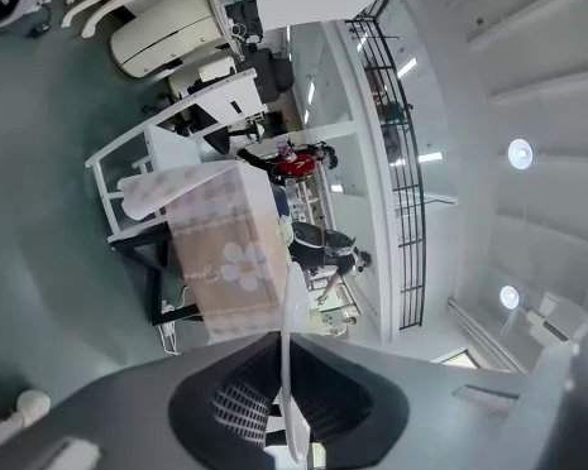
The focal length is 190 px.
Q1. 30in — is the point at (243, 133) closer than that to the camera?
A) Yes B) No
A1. B

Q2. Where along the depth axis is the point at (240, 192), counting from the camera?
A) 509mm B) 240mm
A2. A

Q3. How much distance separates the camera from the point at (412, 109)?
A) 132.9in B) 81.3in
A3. A

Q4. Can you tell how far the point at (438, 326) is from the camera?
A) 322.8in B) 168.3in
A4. B

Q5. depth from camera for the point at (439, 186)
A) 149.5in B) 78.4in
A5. A

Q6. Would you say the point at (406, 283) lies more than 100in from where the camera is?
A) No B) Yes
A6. B

